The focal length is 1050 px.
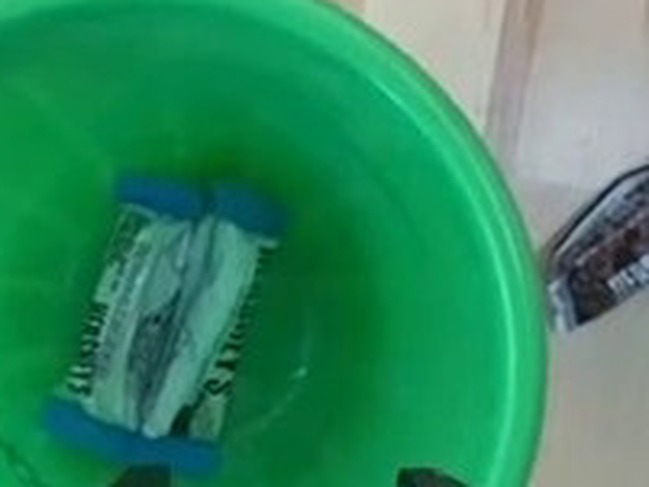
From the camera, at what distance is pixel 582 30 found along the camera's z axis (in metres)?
0.35

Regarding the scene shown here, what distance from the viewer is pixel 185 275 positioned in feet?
1.06

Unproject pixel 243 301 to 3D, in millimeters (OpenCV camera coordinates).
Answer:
(-26, 18, 327)

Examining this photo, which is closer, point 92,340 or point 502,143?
point 92,340

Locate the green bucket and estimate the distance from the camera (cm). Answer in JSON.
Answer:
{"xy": [443, 288], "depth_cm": 24.6}

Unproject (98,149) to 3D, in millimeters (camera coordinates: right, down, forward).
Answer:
(-68, -28, 312)

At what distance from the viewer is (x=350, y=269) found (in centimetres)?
31.1

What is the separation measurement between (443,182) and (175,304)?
4.92 inches

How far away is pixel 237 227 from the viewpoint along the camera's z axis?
1.058 feet

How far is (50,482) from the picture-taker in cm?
30.6

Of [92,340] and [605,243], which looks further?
[605,243]

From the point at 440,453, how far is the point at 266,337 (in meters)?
0.10

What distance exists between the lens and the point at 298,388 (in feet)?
1.09

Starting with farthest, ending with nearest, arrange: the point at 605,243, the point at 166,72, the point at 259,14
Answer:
the point at 605,243 > the point at 166,72 > the point at 259,14

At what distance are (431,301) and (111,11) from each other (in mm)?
101

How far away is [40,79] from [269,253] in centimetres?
10.6

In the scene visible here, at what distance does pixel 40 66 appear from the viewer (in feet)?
0.78

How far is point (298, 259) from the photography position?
1.071 feet
